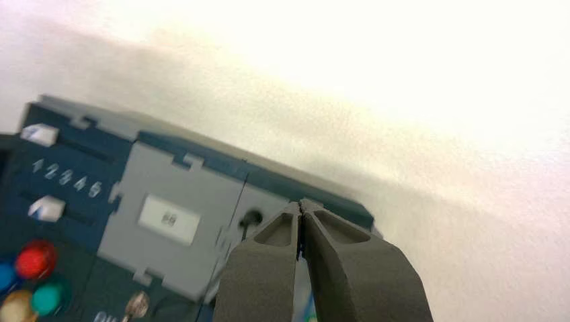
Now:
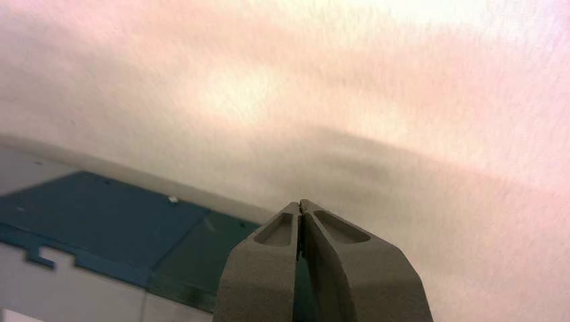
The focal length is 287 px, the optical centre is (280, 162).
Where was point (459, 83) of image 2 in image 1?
[401, 163]
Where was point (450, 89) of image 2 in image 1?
[396, 167]
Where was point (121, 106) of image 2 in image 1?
hidden
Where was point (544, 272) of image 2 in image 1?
[468, 292]
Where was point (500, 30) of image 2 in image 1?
[421, 135]
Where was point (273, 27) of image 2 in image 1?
[289, 126]
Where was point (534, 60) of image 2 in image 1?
[442, 152]
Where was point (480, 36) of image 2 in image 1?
[410, 137]
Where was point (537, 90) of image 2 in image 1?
[446, 170]
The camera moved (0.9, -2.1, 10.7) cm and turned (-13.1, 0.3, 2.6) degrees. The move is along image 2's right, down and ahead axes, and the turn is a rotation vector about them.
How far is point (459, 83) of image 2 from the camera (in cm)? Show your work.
Match in image 1: (401, 163)
Lens distortion: small
Without the rotation = (401, 163) rotated by (13.1, -0.3, -2.6) degrees = (401, 91)
Disparity in x = 401 - 459 = -58 px
Pixels from centre = 401 - 280 = 121 px
Depth = (focal length * move right - pixels from centre * move ahead) / disparity = (287 * 0.9 - 121 * 10.7) / (-58) = (258.3 - 1294.7) / (-58) = -1036.4 / (-58) = 17.9 cm
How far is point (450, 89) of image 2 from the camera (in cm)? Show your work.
Match in image 1: (396, 167)
Lens distortion: small
Without the rotation = (396, 167) rotated by (13.1, -0.3, -2.6) degrees = (396, 95)
Disparity in x = 396 - 450 = -54 px
Pixels from centre = 396 - 280 = 116 px
Depth = (focal length * move right - pixels from centre * move ahead) / disparity = (287 * 0.9 - 116 * 10.7) / (-54) = (258.3 - 1241.2) / (-54) = -982.9 / (-54) = 18.2 cm
